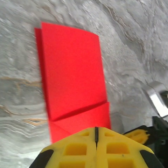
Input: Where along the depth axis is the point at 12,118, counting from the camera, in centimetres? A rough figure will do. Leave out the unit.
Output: 13
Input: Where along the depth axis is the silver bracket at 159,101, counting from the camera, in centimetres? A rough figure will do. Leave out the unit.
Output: 16
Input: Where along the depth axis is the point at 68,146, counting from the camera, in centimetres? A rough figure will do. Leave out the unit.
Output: 7
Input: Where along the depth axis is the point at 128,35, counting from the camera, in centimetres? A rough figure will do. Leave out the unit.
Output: 25
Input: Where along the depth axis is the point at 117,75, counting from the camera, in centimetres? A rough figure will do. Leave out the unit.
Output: 23
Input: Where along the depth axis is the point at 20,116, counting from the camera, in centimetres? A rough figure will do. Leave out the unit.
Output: 14
